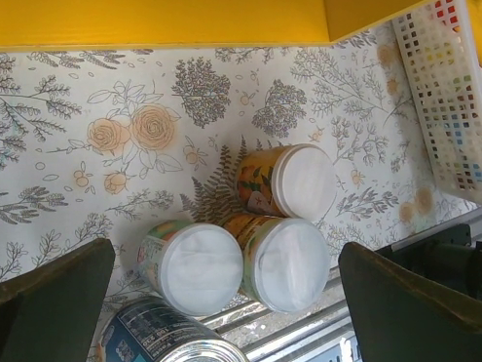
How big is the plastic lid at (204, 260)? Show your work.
Real size: about 6.6 cm
Endpoints: (187, 313), (216, 226)
Size in pixels = sqrt((216 - 187)^2 + (313 - 226)^2) = 92 px
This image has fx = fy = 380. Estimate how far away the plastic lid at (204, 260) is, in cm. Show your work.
Depth = focal length * real size / size in pixels = 380 * 6.6 / 92 = 27.3 cm
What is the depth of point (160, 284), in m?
0.27
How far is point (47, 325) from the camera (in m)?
0.10
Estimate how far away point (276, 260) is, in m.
0.29
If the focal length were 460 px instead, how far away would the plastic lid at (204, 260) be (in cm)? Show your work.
Depth = focal length * real size / size in pixels = 460 * 6.6 / 92 = 33.0 cm
